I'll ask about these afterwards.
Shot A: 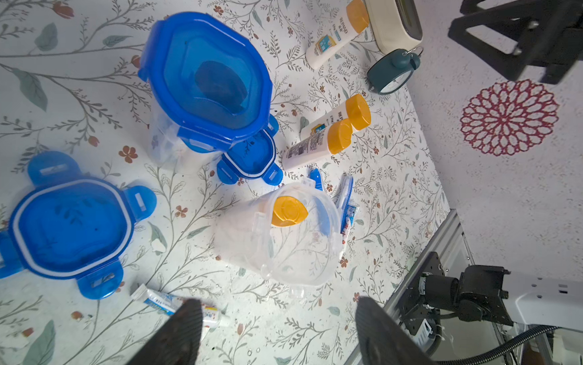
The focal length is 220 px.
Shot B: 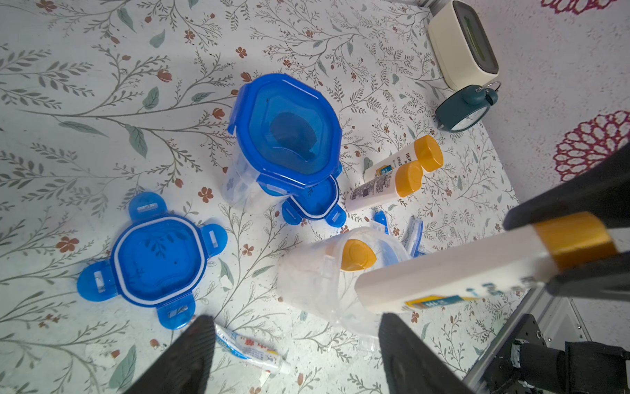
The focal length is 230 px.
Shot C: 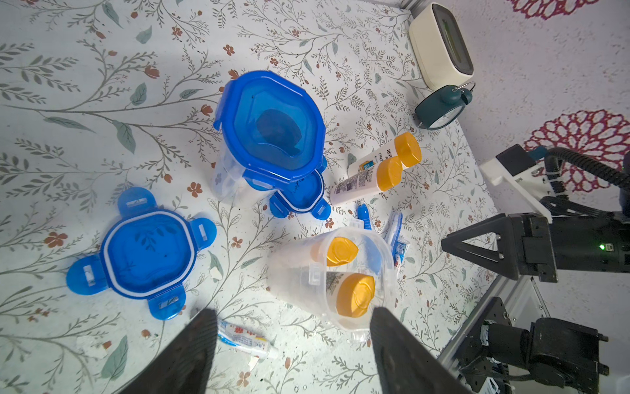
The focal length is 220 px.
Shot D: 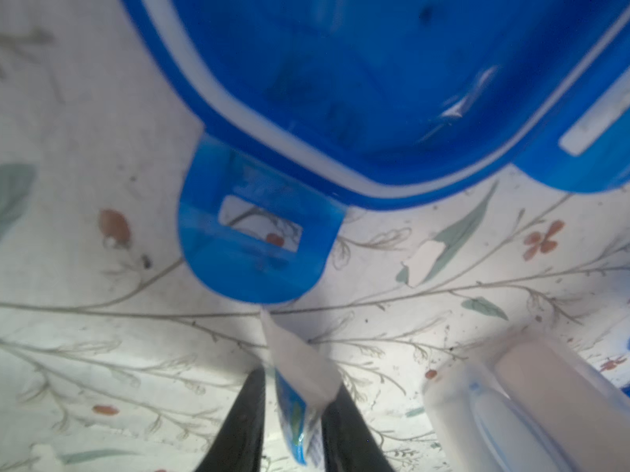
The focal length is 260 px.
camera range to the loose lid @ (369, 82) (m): 0.05
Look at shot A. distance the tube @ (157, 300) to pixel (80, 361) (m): 0.07
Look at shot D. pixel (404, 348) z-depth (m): 0.09
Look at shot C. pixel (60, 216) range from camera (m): 0.21
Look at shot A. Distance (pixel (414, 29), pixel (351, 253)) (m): 0.56
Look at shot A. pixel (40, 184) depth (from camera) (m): 0.19
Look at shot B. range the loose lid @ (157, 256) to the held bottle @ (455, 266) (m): 0.26
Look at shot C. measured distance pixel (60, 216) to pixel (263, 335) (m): 0.23
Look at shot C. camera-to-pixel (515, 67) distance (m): 0.54
